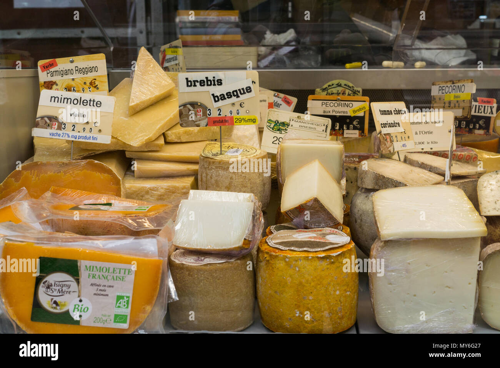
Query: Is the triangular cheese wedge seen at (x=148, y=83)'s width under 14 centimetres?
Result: Yes
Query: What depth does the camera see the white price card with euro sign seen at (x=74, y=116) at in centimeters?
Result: About 88.2 centimetres
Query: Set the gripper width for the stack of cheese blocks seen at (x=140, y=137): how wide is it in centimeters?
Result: About 20.9 centimetres
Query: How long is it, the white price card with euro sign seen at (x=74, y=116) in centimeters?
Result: About 10.1 centimetres
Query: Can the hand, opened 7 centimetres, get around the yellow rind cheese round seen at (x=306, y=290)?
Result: No
